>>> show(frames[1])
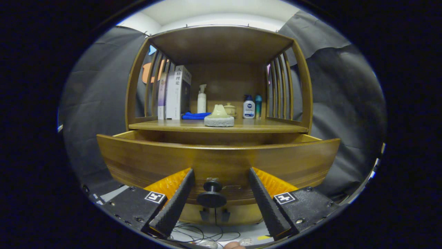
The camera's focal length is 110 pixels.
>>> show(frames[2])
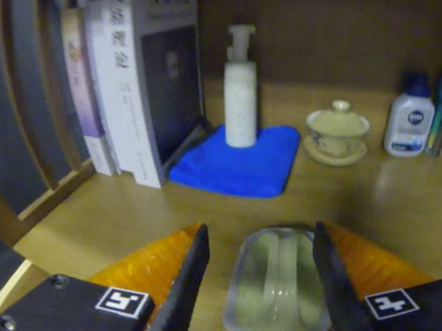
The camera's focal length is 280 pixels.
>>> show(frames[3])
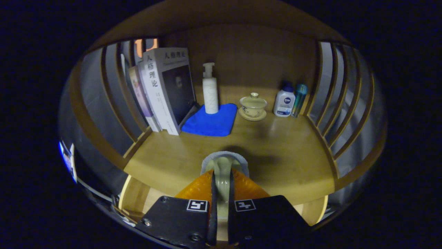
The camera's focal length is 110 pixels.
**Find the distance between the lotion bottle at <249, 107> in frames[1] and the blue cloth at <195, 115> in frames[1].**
The estimated distance from the blue cloth at <195, 115> in frames[1] to the lotion bottle at <249, 107> in frames[1] is 27.4 cm.

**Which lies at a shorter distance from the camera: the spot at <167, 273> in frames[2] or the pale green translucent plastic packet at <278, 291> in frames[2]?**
Depth-wise, of the spot at <167, 273> in frames[2] and the pale green translucent plastic packet at <278, 291> in frames[2], the nearer is the spot at <167, 273> in frames[2].

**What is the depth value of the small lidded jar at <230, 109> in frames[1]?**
The camera is separated from the small lidded jar at <230, 109> in frames[1] by 51.1 cm.

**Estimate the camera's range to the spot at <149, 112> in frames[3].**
Seen from the camera, the spot at <149, 112> in frames[3] lies at a depth of 25.4 cm.

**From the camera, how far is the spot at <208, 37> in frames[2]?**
From the look of it, the spot at <208, 37> in frames[2] is 36.1 cm from the camera.

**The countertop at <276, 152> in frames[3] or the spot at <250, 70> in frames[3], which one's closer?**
Of the spot at <250, 70> in frames[3] and the countertop at <276, 152> in frames[3], the camera is closer to the countertop at <276, 152> in frames[3].

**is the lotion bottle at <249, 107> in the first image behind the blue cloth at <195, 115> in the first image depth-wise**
Yes

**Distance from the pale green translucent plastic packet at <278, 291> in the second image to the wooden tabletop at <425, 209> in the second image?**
Measured in 3D, the distance from the wooden tabletop at <425, 209> in the second image to the pale green translucent plastic packet at <278, 291> in the second image is 21.8 cm.

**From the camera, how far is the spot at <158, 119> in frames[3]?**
The spot at <158, 119> in frames[3] appears at a camera distance of 27.6 cm.

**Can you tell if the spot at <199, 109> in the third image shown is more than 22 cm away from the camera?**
Yes

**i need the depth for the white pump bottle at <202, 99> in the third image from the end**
The depth of the white pump bottle at <202, 99> in the third image from the end is 52.8 cm.

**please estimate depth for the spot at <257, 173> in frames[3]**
The camera is separated from the spot at <257, 173> in frames[3] by 19.8 cm.

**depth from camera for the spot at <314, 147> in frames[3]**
The distance between the lens and the spot at <314, 147> in frames[3] is 22.9 cm.

